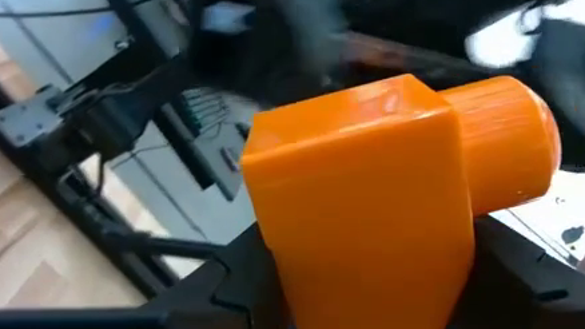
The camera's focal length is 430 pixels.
How far back from the lens is the point at column 433, row 266?
7.7 centimeters from the camera.
Which one is closer up, the orange block @ column 392, row 205 or the point at column 315, row 18?
Pretty sure it's the orange block @ column 392, row 205.
Estimate the distance from the camera to the point at column 166, row 0.
114.5 centimeters.
How far back from the lens is the point at column 357, row 189?
That's 7.0 centimeters.
dist the orange block @ column 392, row 205 to the point at column 359, row 226?
I'd say 0.7 centimeters.
Say the depth of the point at column 210, row 82.
The camera is 18.0 centimeters from the point at column 210, row 82.
Checking: how far is the point at column 357, row 189 from the point at column 315, row 18?
Just about 8.6 centimeters.
Please report the distance between the lens and the point at column 325, row 249.
Maybe 7.5 centimeters.
